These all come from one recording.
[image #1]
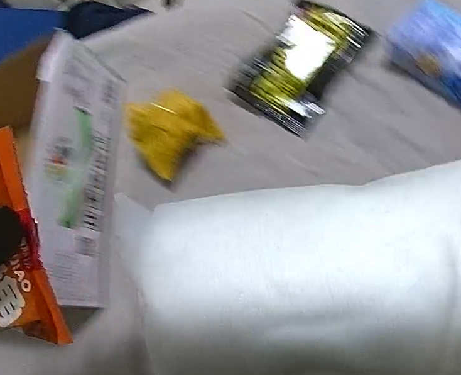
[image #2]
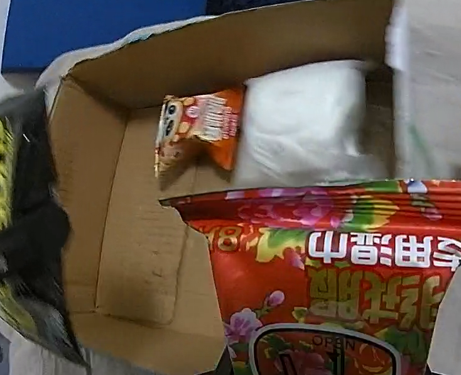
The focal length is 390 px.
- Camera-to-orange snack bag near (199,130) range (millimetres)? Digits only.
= 340
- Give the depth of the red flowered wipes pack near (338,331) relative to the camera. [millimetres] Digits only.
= 77
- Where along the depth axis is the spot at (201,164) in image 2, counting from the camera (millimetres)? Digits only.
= 386
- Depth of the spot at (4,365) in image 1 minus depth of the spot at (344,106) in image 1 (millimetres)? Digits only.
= 78
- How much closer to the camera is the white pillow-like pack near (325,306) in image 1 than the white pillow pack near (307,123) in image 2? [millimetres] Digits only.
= 201
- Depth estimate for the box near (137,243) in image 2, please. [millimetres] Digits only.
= 401
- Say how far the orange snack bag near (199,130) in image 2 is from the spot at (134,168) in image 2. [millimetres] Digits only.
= 127
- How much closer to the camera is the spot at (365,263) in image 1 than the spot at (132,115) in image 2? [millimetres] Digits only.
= 390
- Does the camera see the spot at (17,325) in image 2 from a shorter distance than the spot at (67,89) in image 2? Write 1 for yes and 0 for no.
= 1
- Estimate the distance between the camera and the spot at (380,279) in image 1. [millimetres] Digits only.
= 67
